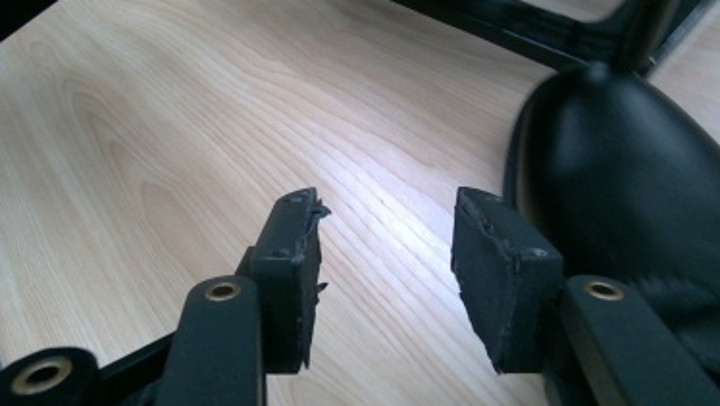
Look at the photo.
Q: Straight-line distance, the surface at 276,395 to the point at 640,191 in centimeters?
A: About 17.3 cm
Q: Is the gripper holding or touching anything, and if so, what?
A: The gripper is open with nothing held between its fingers.
Q: what is distance of the point at 640,191 to the camera
I need it in centimeters.
A: About 14.0 cm
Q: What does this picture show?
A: It shows an open gripper over a pale wood-grain surface, with a shiny black rounded object to the right.
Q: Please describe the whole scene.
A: A dark two-fingered gripper with worn, ragged pads is open above a light wood-grain surface. On the right is a smooth, rounded black object with a leathery sheen, and part of a black frame-like item shows at the top right.
Q: What depth would a depth sensor at the camera report for the surface at 276,395 in centimeters?
A: About 19.6 cm
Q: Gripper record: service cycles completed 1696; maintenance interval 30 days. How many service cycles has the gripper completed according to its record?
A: The gripper has completed 1696 cycles.
Q: Which has the lower depth value, the surface at 97,145 or the surface at 324,249?
A: The surface at 324,249
